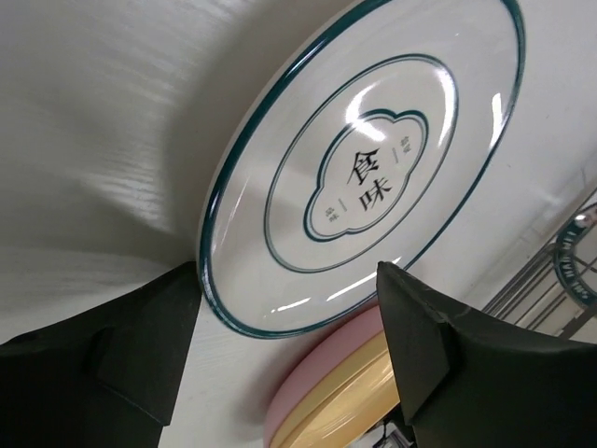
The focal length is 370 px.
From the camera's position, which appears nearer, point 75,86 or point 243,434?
point 75,86

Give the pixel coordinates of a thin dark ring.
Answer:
[368, 177]

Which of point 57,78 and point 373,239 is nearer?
point 57,78

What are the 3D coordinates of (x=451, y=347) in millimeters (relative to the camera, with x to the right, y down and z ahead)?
(31, 25, 76)

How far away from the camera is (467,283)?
18.19 inches

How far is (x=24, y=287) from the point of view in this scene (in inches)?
4.27

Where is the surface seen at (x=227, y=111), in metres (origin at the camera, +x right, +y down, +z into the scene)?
(-0.023, -0.036, 0.112)

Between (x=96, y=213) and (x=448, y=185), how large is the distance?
204 millimetres

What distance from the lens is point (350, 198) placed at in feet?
0.58

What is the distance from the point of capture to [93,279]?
0.12m

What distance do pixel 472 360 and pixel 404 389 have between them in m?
0.05

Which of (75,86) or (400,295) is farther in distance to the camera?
(400,295)

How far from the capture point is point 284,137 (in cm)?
12.8

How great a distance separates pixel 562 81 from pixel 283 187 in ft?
0.74

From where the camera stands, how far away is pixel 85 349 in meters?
0.07

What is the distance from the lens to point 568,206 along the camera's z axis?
1.761ft

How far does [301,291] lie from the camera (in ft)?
0.69

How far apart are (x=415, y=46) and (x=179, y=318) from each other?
0.432 ft
